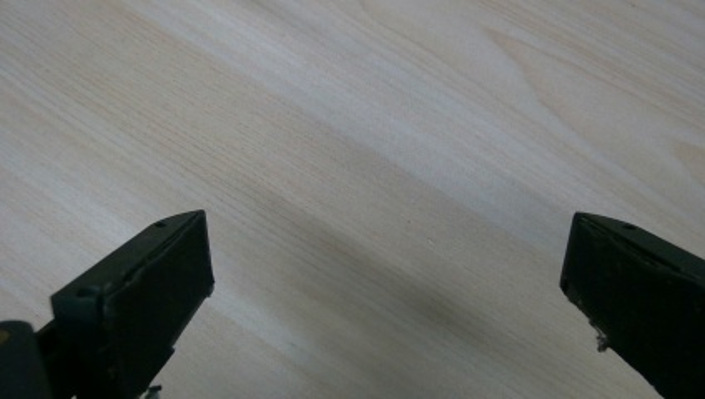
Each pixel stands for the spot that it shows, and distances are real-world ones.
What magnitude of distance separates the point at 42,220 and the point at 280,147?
9.4 centimetres

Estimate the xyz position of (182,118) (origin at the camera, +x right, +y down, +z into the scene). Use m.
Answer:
(-0.067, -0.032, 0.143)

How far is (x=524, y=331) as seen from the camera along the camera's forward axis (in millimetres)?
130

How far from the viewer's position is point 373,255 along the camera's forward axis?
0.440ft

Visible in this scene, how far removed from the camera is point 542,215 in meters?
0.137

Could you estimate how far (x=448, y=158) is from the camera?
0.460ft

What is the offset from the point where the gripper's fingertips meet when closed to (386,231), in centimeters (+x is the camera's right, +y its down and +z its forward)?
(0.4, 0.6, 2.3)

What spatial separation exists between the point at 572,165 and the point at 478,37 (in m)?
0.064

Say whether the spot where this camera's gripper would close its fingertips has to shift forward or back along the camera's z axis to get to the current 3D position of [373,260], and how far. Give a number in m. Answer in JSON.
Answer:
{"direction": "forward", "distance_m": 0.021}

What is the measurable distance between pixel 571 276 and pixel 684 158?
0.337 feet

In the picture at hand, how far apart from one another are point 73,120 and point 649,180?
0.228 meters

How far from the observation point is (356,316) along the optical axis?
0.131 m

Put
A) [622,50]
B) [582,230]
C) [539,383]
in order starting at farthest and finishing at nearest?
1. [622,50]
2. [539,383]
3. [582,230]

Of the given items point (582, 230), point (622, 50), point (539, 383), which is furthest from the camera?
point (622, 50)

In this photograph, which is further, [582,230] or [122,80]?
[122,80]

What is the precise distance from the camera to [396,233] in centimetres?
13.5

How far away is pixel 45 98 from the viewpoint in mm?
145

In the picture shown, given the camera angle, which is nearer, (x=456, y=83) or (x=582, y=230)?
(x=582, y=230)

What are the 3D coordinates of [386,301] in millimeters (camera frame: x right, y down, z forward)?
(13, 37, 131)

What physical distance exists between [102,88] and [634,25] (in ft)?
0.726

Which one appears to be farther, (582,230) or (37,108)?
(37,108)

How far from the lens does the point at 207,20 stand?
15.0 centimetres

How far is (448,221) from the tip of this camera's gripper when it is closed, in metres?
0.036

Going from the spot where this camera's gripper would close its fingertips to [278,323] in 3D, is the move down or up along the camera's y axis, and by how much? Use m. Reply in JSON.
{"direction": "down", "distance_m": 0.038}

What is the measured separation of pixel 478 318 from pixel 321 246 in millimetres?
62

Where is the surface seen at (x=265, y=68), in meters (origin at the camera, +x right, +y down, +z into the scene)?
(-0.035, -0.053, 0.146)

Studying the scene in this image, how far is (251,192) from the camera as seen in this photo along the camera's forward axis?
0.138m
